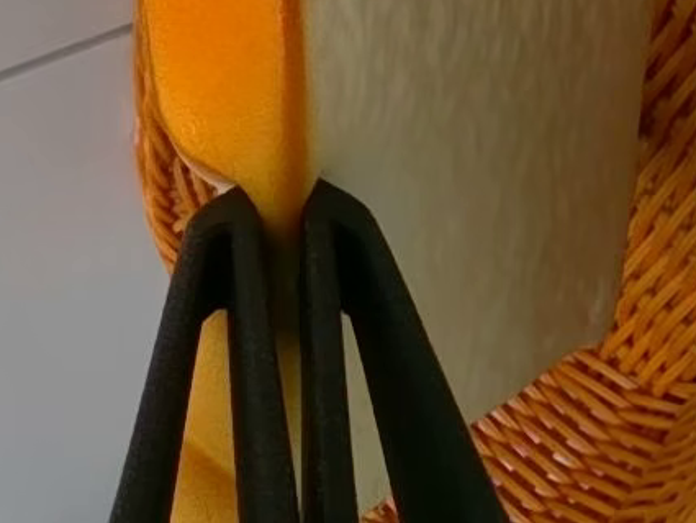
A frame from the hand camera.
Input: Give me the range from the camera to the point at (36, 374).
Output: 388 mm from the camera.
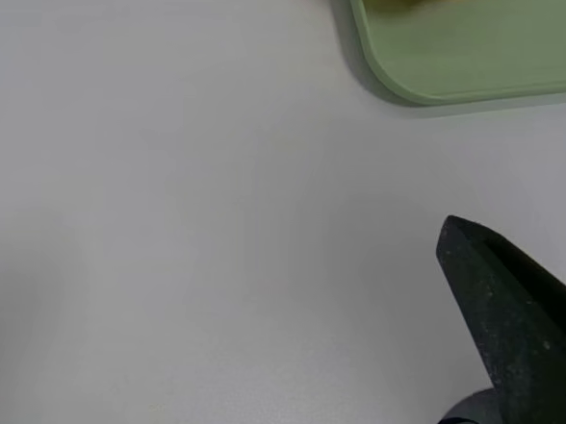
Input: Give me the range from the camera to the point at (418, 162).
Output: 334 mm from the camera.
